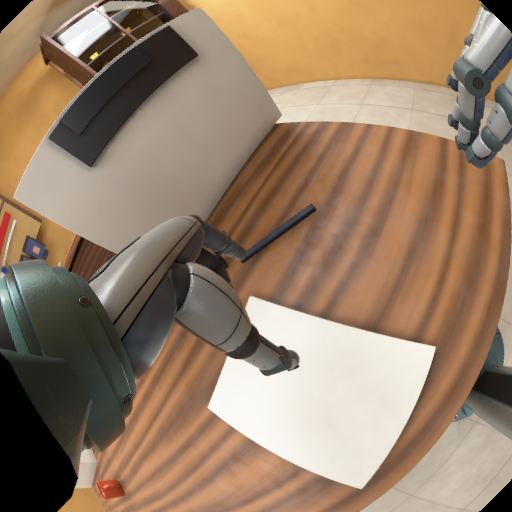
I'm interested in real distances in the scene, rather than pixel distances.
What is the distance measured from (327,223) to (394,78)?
2.60 meters

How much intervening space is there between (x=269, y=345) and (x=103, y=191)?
0.35m

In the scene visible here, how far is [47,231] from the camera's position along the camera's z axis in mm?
1849

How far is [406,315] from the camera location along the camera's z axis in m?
0.19

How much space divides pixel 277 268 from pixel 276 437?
0.804 feet

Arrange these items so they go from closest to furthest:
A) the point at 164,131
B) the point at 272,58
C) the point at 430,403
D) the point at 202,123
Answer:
the point at 430,403
the point at 164,131
the point at 202,123
the point at 272,58

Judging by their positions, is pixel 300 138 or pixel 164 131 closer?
pixel 164 131

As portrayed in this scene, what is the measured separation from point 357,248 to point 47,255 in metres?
3.46

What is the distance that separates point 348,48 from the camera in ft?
4.08

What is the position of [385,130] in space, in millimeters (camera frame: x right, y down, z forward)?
(250, -243, 288)

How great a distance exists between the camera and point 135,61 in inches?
7.37

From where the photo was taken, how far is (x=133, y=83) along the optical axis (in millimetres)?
212

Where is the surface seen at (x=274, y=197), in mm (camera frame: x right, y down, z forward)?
(34, -108, 366)

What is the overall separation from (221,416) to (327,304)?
23.0 cm

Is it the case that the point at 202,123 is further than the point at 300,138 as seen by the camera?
No

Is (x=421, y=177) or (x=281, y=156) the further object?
(x=281, y=156)

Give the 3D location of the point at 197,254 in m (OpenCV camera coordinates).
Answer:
(-0.032, -0.001, 0.108)

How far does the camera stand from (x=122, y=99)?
0.705 feet

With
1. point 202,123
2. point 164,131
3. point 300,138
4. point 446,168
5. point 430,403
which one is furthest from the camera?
point 300,138

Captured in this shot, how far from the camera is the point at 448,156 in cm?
20.3

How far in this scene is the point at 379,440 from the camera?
131 mm

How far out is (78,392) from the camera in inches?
0.76

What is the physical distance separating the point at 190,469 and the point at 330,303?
16.25 inches
